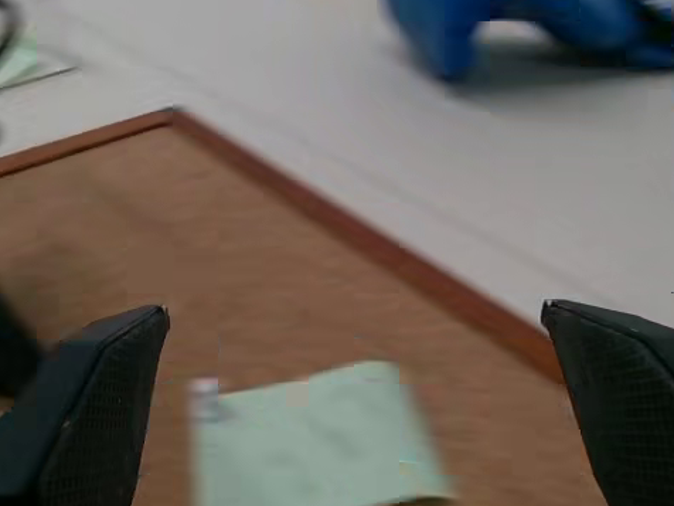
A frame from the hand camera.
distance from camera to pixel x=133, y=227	25.4 centimetres
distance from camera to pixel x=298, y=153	34.2 centimetres
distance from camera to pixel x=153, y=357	9.3 centimetres
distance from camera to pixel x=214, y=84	42.1 centimetres
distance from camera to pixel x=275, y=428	17.2 centimetres
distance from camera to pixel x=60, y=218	25.5 centimetres
